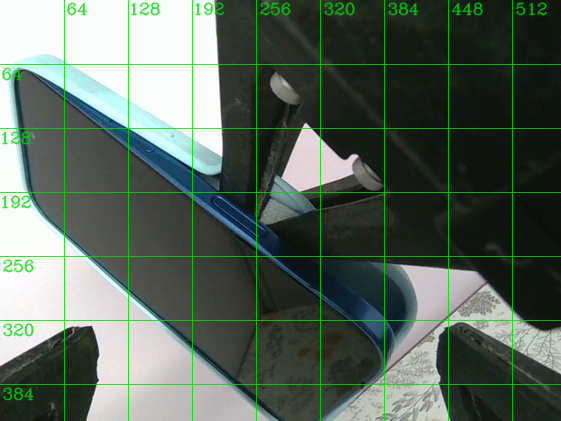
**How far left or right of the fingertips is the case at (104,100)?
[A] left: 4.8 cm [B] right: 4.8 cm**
[A] left: 4.8 cm

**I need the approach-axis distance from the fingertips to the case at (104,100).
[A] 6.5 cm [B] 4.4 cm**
[B] 4.4 cm

